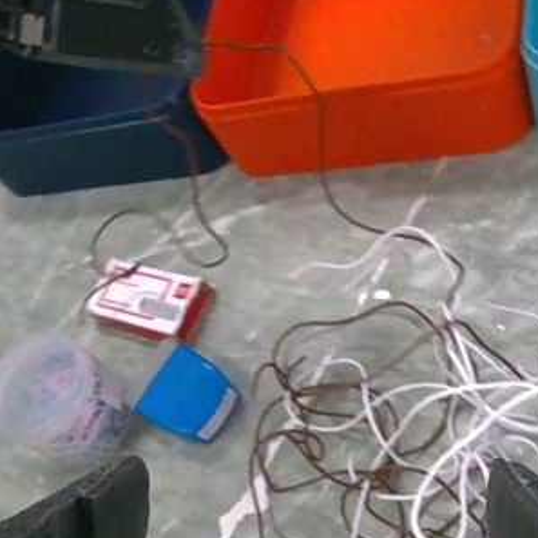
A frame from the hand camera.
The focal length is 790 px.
the small red-and-white box at (153, 303) grip opening: 0.040 m.
the small red-and-white box at (153, 303) to the orange bin at (392, 22) dist: 0.234 m.
